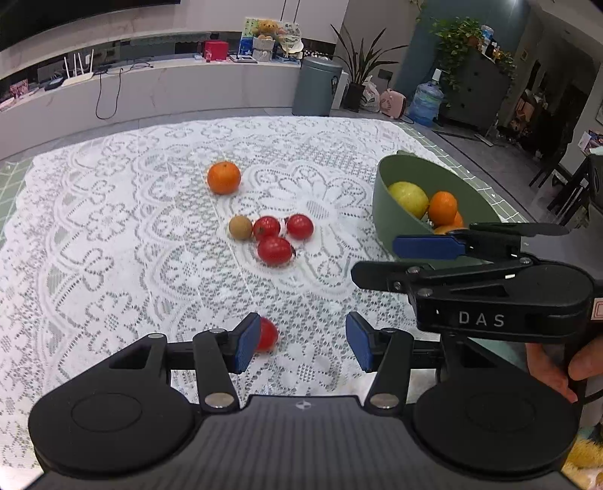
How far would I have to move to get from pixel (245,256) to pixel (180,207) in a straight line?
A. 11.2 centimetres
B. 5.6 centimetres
A
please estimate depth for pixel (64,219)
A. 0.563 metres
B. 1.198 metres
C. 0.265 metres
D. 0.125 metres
C
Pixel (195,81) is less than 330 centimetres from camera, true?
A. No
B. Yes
B
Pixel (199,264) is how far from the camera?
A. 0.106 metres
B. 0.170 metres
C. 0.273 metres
C
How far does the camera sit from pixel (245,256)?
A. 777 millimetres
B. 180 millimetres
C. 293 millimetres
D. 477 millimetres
C
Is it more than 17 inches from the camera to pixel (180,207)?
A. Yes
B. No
B
